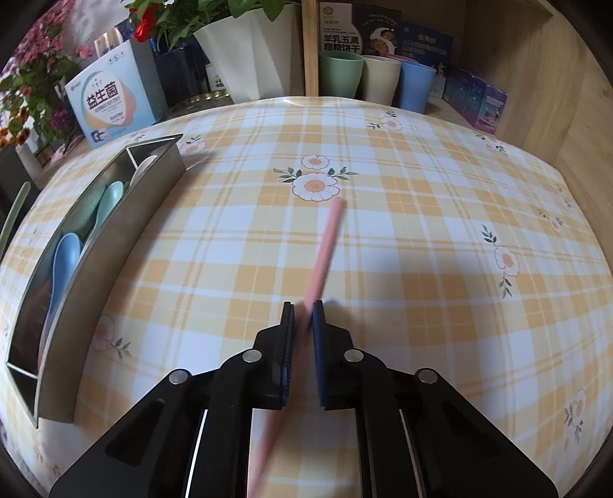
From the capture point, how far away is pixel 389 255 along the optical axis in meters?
0.150

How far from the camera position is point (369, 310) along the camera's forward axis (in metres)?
0.129

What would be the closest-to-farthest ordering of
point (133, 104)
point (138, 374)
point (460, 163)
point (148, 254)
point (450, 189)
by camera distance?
point (138, 374), point (148, 254), point (450, 189), point (460, 163), point (133, 104)

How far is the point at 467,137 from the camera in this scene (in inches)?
10.64

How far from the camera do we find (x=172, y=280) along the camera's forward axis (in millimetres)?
145

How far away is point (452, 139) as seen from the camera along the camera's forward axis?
258 mm

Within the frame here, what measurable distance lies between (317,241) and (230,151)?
0.157m

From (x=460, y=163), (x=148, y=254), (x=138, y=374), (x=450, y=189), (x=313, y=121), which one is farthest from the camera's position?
(x=313, y=121)

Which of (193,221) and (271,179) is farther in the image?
(271,179)

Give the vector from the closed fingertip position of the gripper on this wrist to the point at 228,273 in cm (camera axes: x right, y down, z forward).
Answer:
(-4.9, -2.5, 1.8)

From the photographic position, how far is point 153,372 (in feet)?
0.355

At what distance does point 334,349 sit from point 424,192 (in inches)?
6.63

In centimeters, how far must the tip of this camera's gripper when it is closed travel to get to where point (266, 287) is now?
3.0

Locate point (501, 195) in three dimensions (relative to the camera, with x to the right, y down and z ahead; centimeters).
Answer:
(22.3, -6.6, 18.9)

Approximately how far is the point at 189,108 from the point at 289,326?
0.570 m

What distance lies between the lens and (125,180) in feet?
0.695

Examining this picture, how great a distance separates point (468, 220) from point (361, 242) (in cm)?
10.7

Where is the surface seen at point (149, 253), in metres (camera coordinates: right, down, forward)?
(-0.120, -0.001, 0.159)

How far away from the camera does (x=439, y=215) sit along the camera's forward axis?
171 millimetres

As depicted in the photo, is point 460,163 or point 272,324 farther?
point 460,163

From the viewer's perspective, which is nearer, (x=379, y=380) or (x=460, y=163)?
(x=379, y=380)

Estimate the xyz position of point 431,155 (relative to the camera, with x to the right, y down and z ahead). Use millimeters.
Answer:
(149, -114, 226)

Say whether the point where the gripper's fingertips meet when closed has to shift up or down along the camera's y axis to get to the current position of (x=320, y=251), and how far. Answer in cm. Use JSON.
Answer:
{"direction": "up", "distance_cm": 3.9}

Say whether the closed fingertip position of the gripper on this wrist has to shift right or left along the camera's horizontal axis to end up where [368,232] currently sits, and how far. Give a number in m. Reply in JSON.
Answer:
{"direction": "right", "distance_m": 0.045}

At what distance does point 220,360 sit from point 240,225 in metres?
0.096

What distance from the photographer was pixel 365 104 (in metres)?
0.291

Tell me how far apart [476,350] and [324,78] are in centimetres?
37.9
